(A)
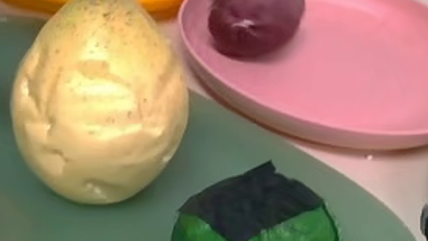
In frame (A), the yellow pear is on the left.
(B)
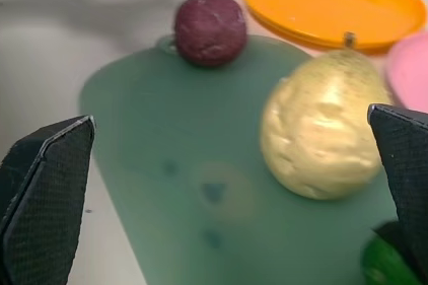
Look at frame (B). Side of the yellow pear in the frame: right.
